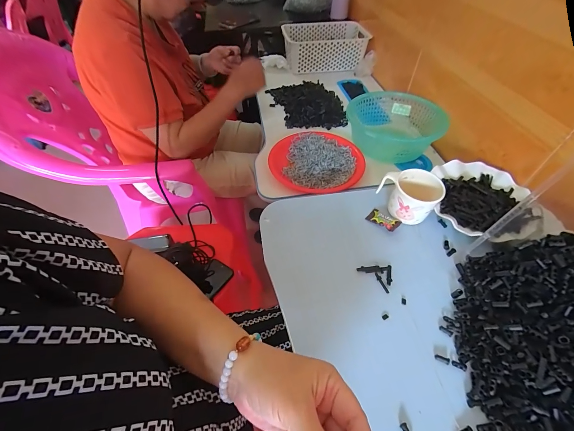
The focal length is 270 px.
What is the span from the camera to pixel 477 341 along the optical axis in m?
0.348

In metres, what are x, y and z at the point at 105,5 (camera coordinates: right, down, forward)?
(-0.470, -0.545, 0.702)

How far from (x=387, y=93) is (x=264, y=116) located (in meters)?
0.374

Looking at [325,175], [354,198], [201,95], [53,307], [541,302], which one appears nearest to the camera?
[53,307]

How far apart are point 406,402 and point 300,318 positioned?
0.533ft

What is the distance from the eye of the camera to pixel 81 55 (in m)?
0.774

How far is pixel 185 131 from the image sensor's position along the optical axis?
77.3 cm

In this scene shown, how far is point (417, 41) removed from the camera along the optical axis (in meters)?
0.894

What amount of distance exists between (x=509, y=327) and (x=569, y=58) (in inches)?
15.96

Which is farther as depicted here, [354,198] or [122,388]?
[354,198]

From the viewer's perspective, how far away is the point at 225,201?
1023 mm

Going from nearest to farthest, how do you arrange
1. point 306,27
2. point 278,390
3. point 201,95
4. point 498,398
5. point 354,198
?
point 278,390 < point 498,398 < point 354,198 < point 201,95 < point 306,27

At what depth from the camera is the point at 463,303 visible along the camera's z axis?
1.266ft

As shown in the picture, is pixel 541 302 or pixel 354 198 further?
pixel 354 198

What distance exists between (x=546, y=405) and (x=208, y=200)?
0.901 metres

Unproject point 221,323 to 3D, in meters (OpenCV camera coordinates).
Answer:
(-0.068, 0.113, 0.282)

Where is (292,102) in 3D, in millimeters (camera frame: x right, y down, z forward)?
(18, -363, 871)

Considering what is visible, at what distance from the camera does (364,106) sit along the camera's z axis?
2.462ft

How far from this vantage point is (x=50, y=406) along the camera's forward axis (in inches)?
6.10

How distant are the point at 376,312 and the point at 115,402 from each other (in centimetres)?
32.0

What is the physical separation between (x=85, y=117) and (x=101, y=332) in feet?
3.642

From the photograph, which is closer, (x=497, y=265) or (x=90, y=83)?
(x=497, y=265)

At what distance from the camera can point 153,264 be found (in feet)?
1.065
